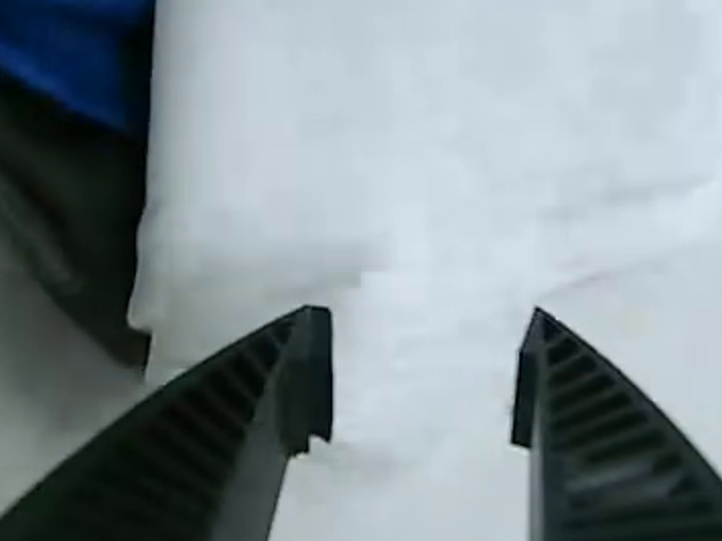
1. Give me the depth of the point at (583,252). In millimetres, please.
226 millimetres
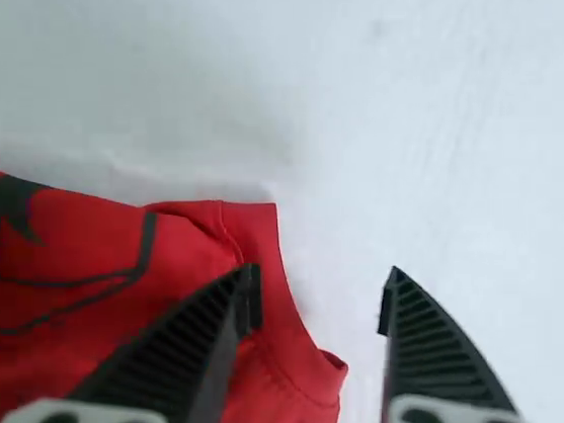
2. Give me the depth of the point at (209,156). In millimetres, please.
164 millimetres
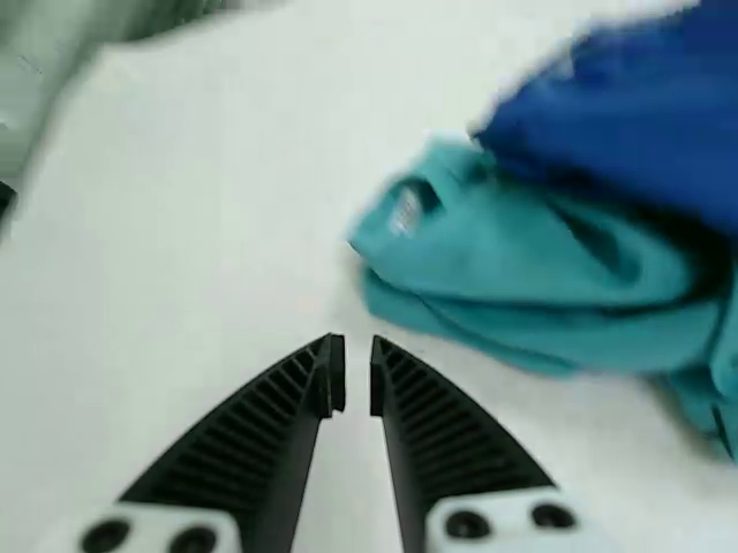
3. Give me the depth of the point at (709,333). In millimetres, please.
167 millimetres
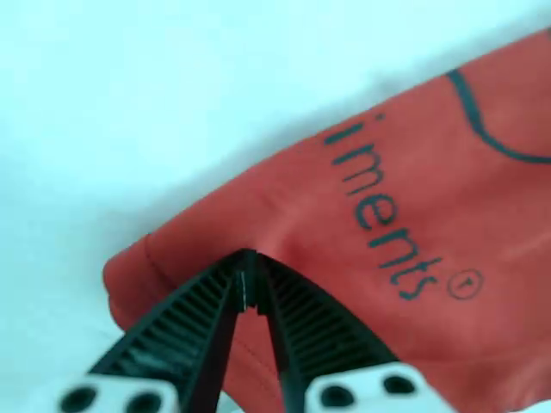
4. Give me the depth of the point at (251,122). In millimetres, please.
118 millimetres
